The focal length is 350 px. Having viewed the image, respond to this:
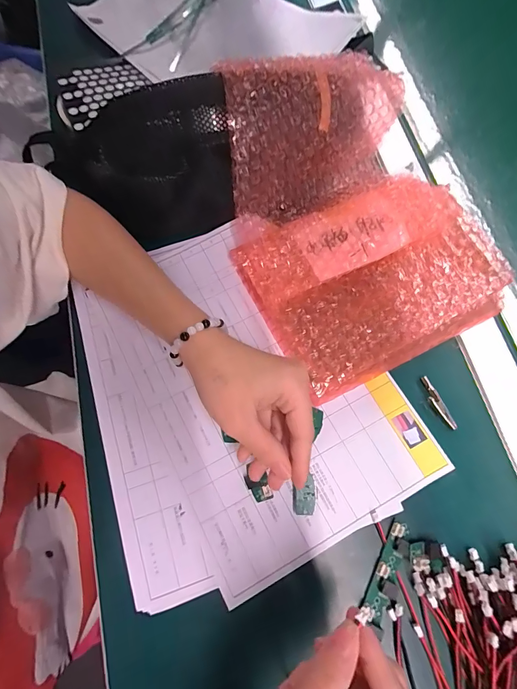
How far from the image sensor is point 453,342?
32.8 centimetres

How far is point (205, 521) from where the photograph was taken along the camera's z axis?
27.6cm

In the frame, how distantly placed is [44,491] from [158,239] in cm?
27.1

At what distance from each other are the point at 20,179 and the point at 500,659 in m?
0.468

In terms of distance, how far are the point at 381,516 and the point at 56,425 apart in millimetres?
307

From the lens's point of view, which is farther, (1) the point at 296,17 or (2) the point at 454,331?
(1) the point at 296,17

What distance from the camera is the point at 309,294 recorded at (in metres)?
0.313

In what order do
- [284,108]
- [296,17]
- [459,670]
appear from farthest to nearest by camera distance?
[296,17] → [284,108] → [459,670]

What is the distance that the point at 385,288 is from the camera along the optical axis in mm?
320

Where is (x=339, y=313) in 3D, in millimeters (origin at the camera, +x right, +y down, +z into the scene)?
(71, -26, 312)

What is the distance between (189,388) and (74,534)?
0.710 ft

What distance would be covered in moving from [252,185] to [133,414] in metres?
0.228

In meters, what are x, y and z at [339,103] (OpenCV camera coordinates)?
(0.073, -0.216, 0.328)

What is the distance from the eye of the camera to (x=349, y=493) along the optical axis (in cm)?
28.4

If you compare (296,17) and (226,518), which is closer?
(226,518)

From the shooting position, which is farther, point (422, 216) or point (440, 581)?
point (422, 216)

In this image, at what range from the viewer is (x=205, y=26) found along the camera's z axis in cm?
47.7

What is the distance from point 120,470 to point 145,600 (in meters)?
0.097

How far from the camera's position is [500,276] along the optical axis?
32.4cm

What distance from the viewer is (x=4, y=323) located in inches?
9.81

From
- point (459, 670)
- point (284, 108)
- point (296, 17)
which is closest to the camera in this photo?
point (459, 670)

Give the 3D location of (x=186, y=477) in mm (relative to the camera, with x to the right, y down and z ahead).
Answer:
(-59, 111, 286)

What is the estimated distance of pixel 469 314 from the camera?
316 millimetres
